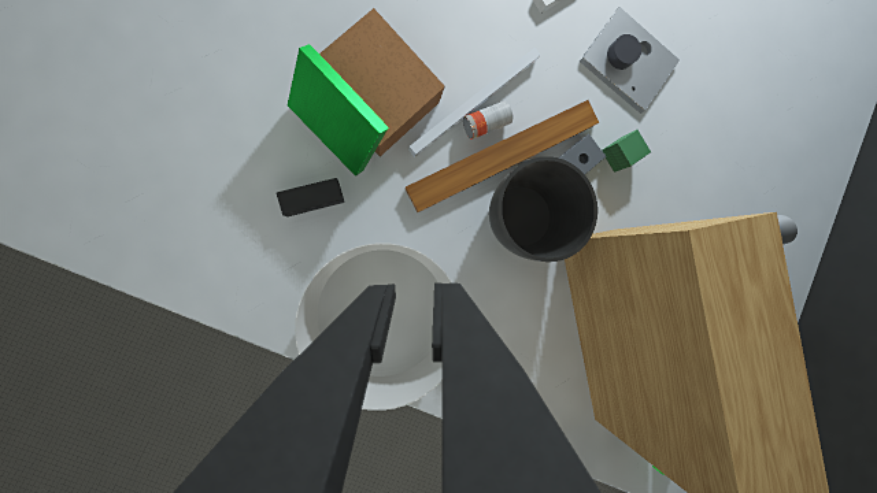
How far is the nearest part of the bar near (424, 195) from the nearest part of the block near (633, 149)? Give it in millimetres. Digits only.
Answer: 30
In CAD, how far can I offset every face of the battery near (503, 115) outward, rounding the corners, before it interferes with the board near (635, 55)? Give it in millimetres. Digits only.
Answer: 118
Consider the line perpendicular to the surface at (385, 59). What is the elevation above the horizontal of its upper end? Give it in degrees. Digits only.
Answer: 90
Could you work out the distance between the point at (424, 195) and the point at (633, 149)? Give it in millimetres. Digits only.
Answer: 245
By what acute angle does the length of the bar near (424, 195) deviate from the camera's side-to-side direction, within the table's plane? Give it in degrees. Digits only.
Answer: 27
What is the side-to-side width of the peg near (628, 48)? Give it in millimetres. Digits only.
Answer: 35
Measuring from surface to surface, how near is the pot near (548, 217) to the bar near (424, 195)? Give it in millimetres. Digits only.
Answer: 15
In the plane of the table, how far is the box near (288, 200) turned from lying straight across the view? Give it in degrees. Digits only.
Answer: 16
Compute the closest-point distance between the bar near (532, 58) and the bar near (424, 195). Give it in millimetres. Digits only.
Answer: 27
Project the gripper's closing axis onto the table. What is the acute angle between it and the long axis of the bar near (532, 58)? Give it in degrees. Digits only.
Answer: 38
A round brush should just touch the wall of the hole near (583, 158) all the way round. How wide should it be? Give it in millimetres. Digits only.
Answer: 13
